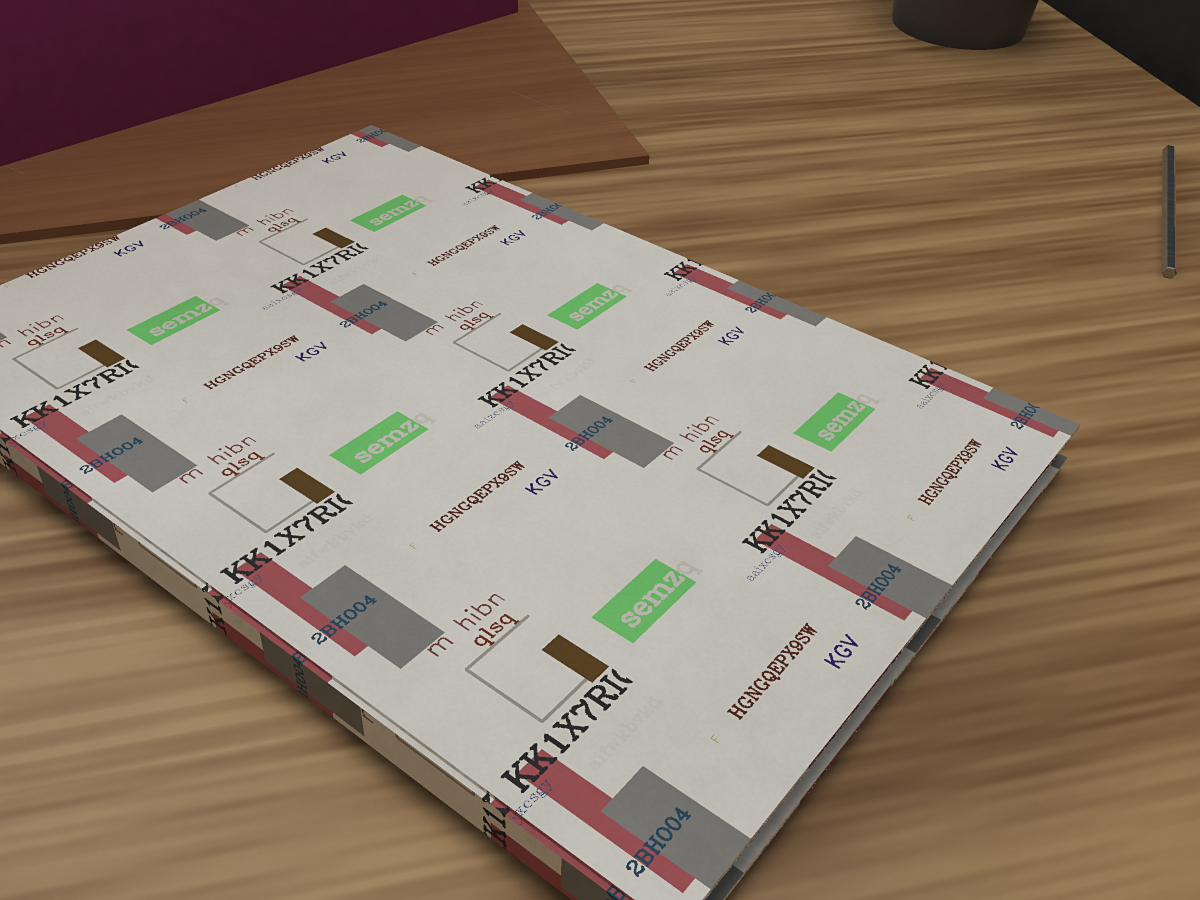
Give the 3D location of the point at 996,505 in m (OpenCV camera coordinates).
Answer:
(0.077, 0.011, 0.233)

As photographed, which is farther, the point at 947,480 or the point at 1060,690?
the point at 947,480

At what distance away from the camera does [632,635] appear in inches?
8.03

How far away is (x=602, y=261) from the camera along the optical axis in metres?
0.298

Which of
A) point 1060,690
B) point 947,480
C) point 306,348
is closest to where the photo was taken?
point 1060,690

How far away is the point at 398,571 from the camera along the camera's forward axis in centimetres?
21.4

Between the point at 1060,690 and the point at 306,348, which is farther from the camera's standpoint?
the point at 306,348

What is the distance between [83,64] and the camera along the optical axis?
34.9 centimetres

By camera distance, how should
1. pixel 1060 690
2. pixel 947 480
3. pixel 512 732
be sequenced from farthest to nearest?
pixel 947 480, pixel 1060 690, pixel 512 732

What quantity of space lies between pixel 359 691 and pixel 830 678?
0.077m

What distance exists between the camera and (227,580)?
211mm

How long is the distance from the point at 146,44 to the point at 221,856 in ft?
0.870

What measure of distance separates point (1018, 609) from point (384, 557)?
12.0 cm

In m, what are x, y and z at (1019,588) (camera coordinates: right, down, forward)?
(0.082, 0.027, 0.234)

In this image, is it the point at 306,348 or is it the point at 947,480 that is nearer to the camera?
the point at 947,480

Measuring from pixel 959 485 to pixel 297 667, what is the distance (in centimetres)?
13.0

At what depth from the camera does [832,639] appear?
205 millimetres

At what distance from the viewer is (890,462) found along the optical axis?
9.51 inches

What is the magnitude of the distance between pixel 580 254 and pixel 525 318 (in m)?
0.032

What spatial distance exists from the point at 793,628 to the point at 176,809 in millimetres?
105

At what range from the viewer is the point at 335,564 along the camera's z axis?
0.214 m

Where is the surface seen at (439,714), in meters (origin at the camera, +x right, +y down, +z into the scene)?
(-0.025, 0.042, 0.190)

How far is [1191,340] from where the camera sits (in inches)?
11.94
